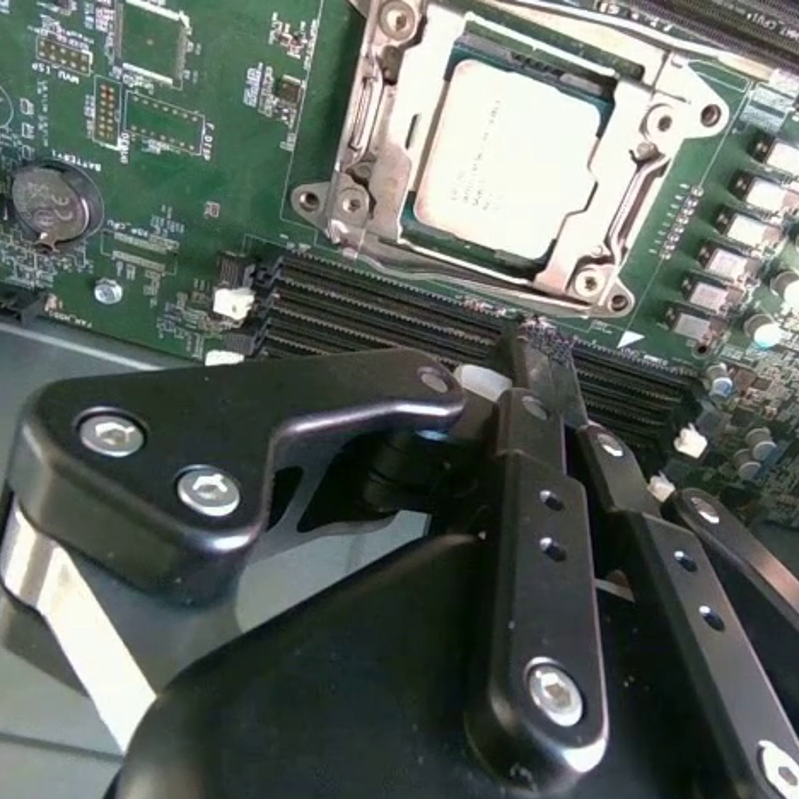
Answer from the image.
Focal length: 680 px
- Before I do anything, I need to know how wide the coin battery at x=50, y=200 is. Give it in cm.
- I'd put it at 2.4 cm.
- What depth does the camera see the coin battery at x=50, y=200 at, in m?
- Somewhere near 0.182 m.
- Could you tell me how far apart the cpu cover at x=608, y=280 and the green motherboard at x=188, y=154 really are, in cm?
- It comes to 12.0 cm.
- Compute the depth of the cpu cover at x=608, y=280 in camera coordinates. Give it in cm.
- Depth: 19.4 cm.
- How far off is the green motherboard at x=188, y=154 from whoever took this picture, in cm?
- Close to 18.1 cm.
